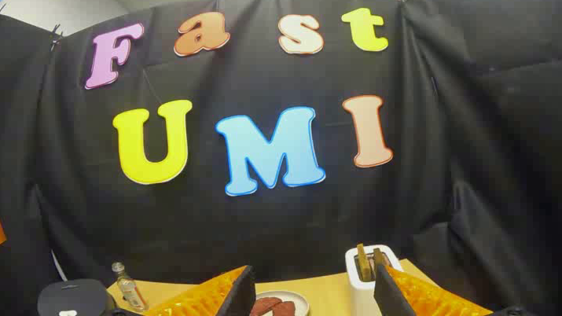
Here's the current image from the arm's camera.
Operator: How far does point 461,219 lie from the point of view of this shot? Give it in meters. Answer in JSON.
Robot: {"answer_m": 0.748}
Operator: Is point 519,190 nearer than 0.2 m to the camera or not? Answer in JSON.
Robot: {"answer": false}
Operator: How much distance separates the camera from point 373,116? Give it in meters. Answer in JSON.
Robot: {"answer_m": 0.915}
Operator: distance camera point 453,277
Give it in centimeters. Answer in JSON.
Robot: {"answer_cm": 73.2}
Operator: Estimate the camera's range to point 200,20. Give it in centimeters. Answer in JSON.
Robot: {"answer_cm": 87.1}
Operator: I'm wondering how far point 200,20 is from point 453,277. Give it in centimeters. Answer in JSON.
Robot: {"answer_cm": 158.5}
